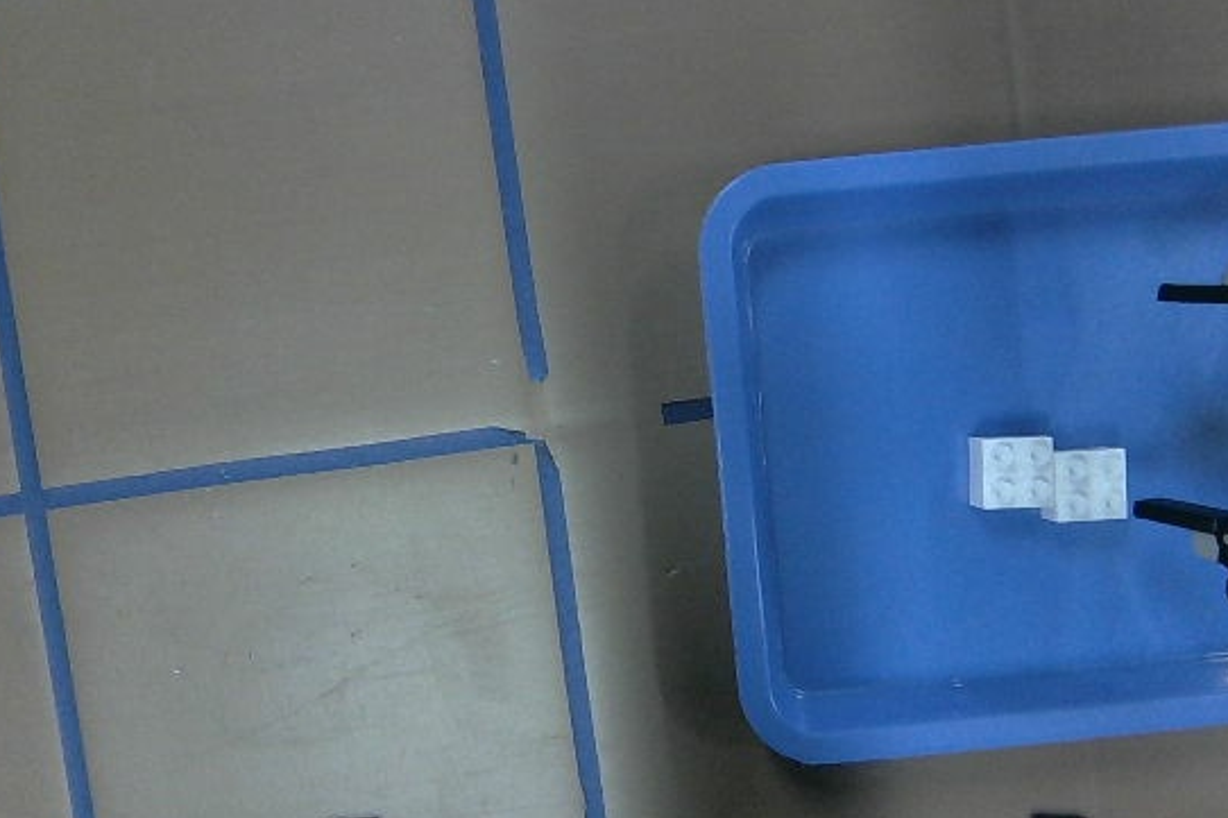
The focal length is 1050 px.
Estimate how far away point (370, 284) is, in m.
0.487
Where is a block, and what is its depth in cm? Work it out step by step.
Pixel: (1013, 474)
Edge pixels: (970, 472), (1052, 472)
Span in pixels = 1052 − 970 = 82 px
True span ≈ 3.6 cm
Depth = focal length × true span ÷ span in pixels = 1050 × 3.6 ÷ 82 = 46.1 cm
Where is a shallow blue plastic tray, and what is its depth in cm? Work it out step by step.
Pixel: (907, 304)
Edge pixels: (1004, 145), (1058, 739)
Span in pixels = √((1058 − 1004)² + (739 − 145)²) = 596 px
True span ≈ 26.3 cm
Depth = focal length × true span ÷ span in pixels = 1050 × 26.3 ÷ 596 = 46.3 cm
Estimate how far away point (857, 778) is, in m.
0.500
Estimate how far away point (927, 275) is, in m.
0.488
